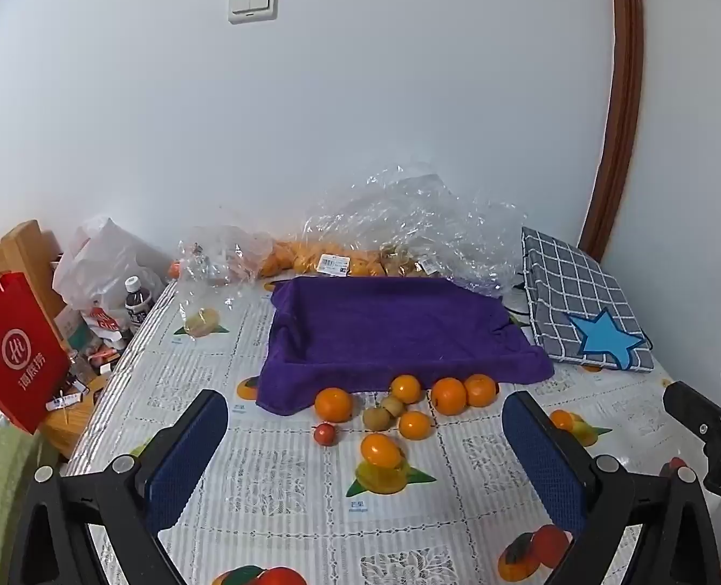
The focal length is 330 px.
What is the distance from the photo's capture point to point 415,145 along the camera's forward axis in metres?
0.604

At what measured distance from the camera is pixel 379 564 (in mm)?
209

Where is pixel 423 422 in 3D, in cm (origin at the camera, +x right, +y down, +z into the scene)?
(6.5, 13.5, 32.2)

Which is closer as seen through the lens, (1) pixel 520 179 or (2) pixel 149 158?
(2) pixel 149 158

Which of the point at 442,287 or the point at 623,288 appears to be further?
the point at 623,288

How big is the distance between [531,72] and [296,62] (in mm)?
476

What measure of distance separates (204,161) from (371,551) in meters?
0.690

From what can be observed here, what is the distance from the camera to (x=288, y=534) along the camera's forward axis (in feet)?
0.756

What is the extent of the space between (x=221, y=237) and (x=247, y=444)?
0.362 metres

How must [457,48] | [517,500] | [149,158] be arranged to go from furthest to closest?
[149,158] → [457,48] → [517,500]

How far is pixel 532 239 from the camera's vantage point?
61.4cm

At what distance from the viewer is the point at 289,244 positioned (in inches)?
25.57

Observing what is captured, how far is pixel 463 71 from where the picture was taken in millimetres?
520

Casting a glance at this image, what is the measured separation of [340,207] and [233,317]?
29.6 cm

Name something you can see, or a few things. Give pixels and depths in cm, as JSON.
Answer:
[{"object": "table", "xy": [425, 561], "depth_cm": 21.1}, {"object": "purple towel-lined tray", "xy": [387, 326], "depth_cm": 49.3}]

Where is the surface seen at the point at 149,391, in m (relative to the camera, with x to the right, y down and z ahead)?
(-0.271, 0.126, 0.350)

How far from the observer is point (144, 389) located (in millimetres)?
353

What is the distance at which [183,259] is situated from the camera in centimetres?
51.5
